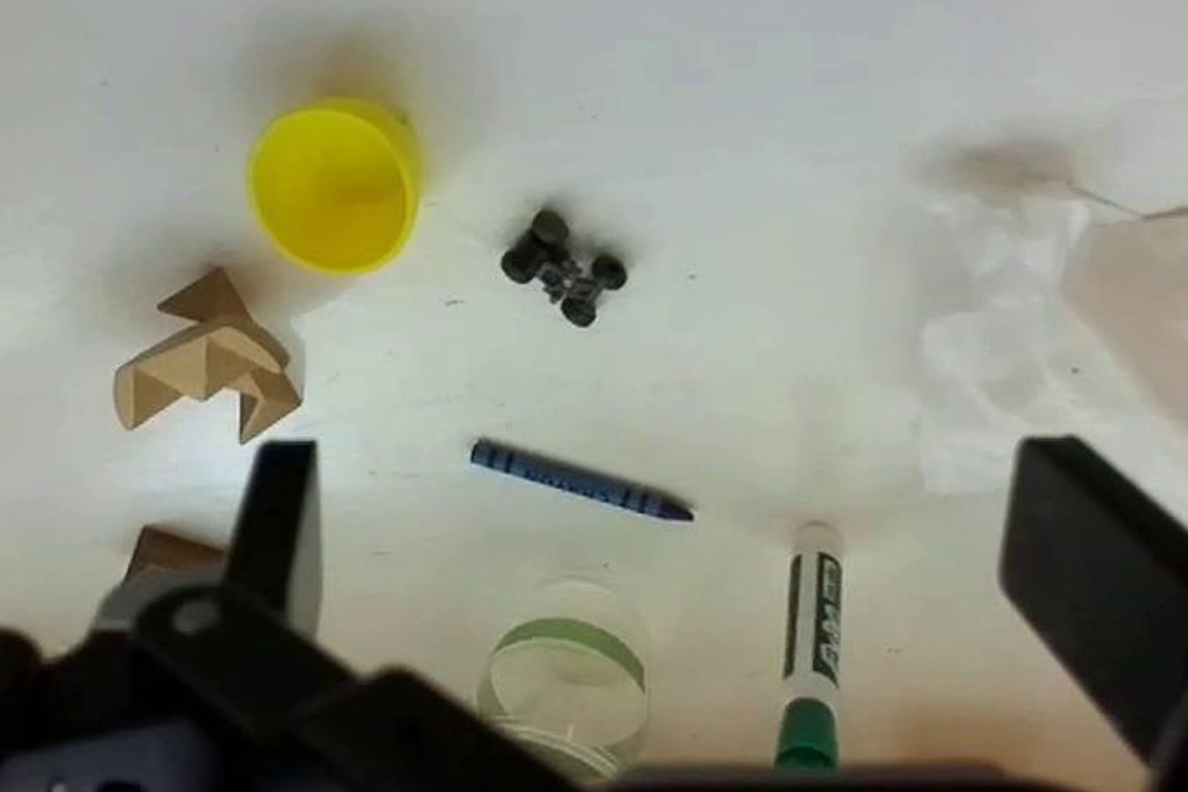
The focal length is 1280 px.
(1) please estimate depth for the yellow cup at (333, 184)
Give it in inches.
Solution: 17.2 inches
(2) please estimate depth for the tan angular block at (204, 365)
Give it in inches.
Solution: 18.3 inches
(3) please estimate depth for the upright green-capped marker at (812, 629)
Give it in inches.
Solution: 16.7 inches
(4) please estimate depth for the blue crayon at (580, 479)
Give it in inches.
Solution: 19.4 inches
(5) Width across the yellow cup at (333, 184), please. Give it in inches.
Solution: 2.3 inches
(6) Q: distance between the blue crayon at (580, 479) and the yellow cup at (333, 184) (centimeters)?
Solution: 15.2 centimeters
